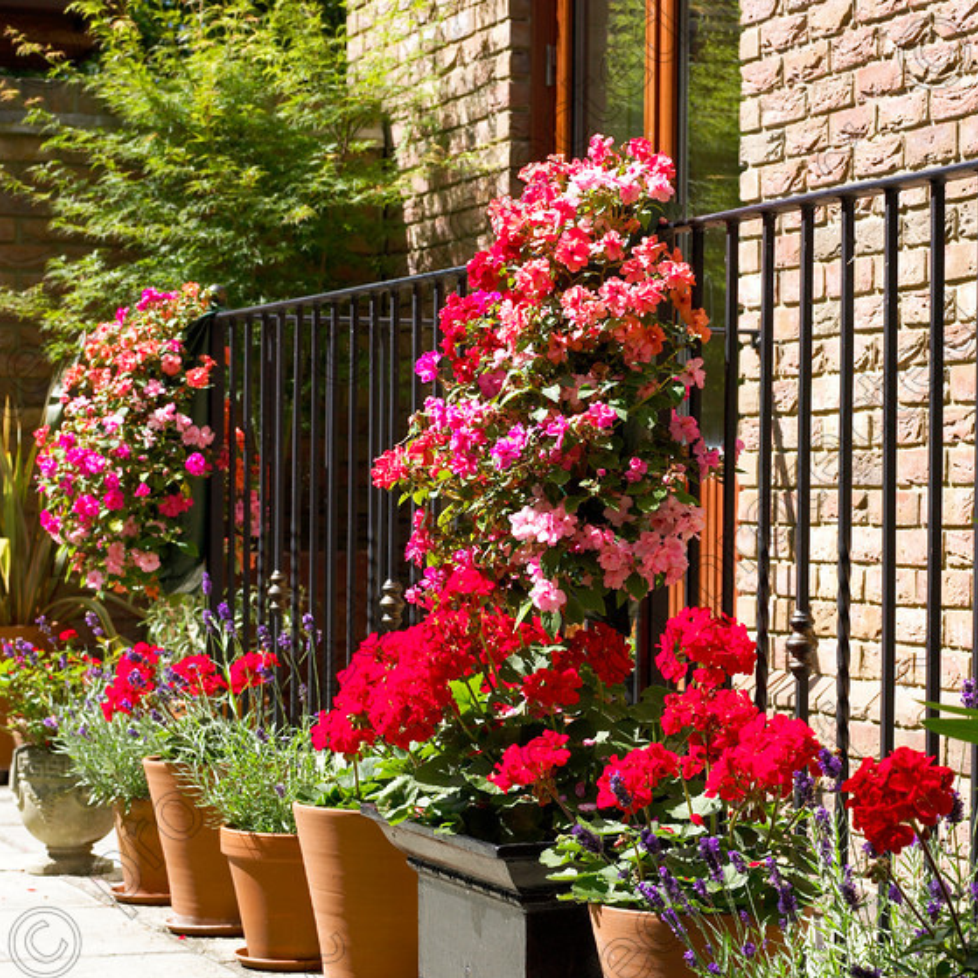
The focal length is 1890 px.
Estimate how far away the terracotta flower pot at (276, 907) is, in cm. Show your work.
Endpoints: (259, 832), (282, 971)
Real span ~ 33.1 cm
Span in the image = sqrt((282 - 259)**2 + (971 - 832)**2) = 141 px
Depth = focal length * real span / span in the image = 1890 * 33.1 / 141 = 443.7 cm
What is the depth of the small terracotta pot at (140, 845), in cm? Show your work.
Endpoints: (134, 799), (144, 905)
Real span ~ 29.5 cm
Span in the image = sqrt((144 - 134)**2 + (905 - 799)**2) = 106 px
Depth = focal length * real span / span in the image = 1890 * 29.5 / 106 = 526.0 cm
